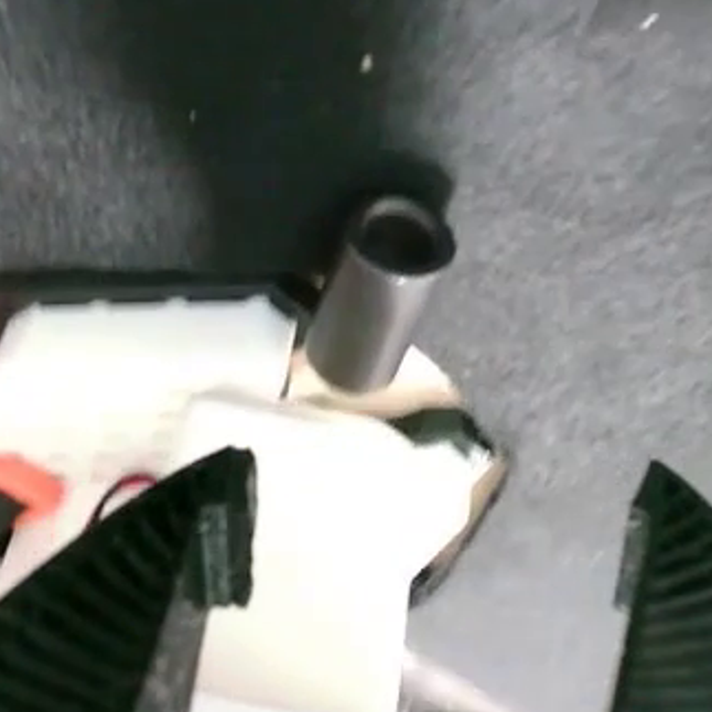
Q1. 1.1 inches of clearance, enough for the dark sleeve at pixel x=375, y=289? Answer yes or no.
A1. yes

